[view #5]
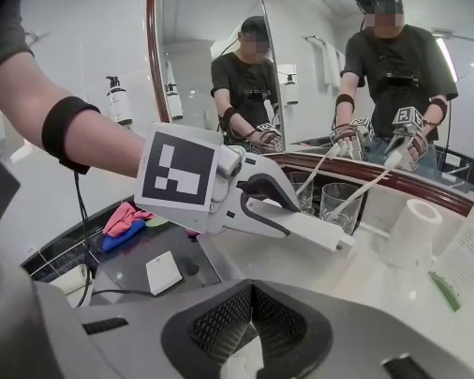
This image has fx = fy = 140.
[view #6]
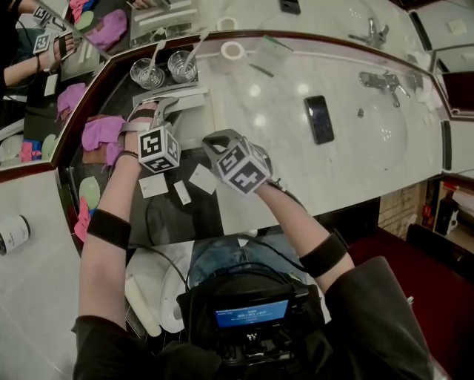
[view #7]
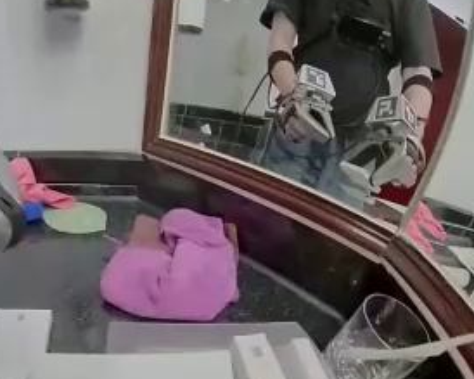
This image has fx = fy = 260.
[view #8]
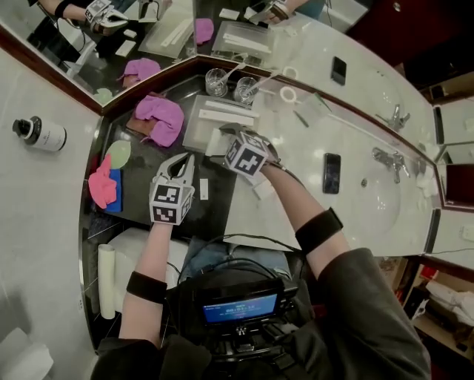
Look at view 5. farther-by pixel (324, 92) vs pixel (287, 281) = 72.9 centimeters.
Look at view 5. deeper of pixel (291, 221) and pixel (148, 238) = Pixel (148, 238).
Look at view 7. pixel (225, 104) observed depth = 38.5 centimeters.
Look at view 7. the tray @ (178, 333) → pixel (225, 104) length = 30.5 centimeters.
